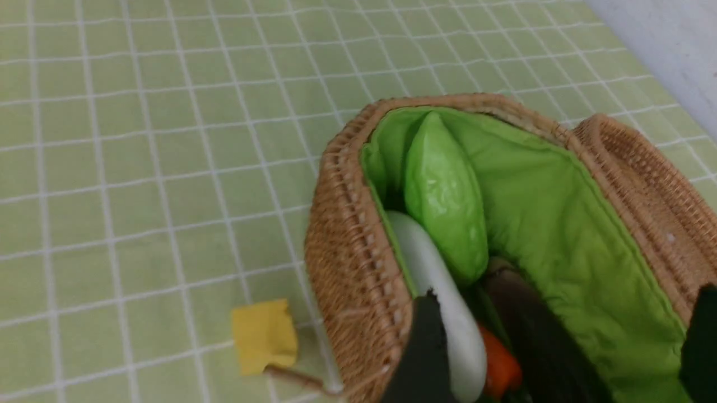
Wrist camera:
the depth at the point at [107, 361]? Answer in a sentence.
The point at [107, 361] appears at a camera distance of 324 millimeters.

Farther one, the point at [104, 169] or the point at [535, 345]? Answer in a sentence.
From the camera's viewpoint, the farther of the point at [104, 169] and the point at [535, 345] is the point at [104, 169].

I'd like the distance from the camera to the point at [290, 243]. Answer in a sentence.
The camera is separated from the point at [290, 243] by 396 millimeters.

What's the depth to the point at [354, 130]? Answer in a sentence.
The point at [354, 130] sits 294 millimeters from the camera.

Camera distance of the point at [214, 130]? Answer in a sentence.
The estimated depth of the point at [214, 130] from the camera is 448 millimeters.

